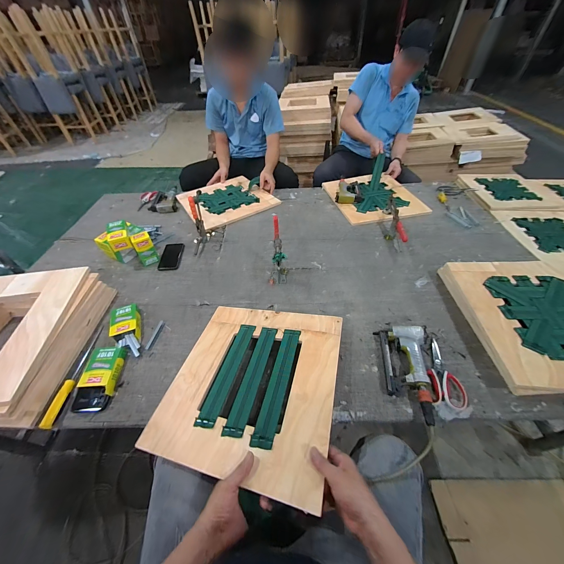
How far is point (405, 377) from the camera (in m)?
0.632
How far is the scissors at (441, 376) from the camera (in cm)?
65.3
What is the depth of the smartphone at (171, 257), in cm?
104.5
